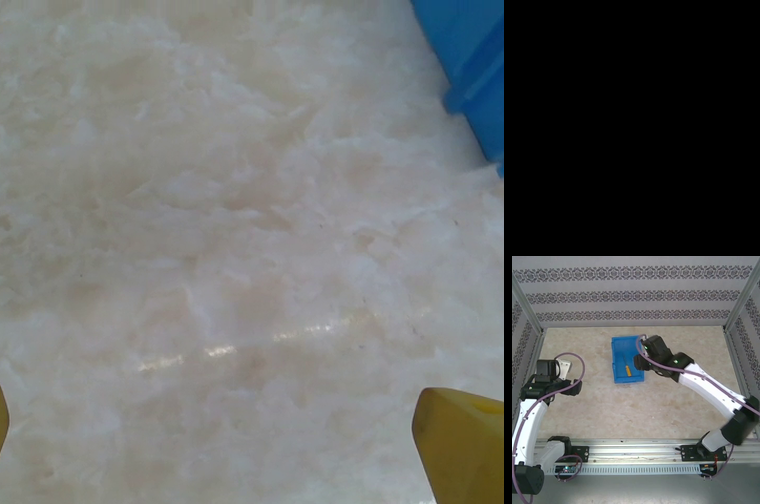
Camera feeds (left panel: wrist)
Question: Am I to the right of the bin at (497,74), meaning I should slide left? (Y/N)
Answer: N

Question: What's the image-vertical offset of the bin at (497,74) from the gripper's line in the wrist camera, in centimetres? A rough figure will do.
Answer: 6 centimeters up

